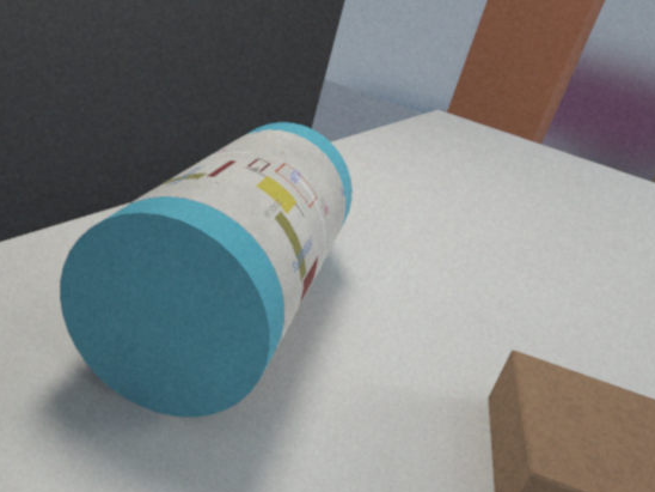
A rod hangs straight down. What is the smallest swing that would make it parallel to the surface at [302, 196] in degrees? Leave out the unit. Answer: 52
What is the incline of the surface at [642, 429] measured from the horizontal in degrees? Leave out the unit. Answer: 0
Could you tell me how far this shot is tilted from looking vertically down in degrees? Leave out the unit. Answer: 66
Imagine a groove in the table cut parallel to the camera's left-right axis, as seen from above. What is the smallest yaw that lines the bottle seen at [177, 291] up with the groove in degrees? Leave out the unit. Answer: 78
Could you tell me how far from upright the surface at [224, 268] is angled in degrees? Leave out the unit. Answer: 0
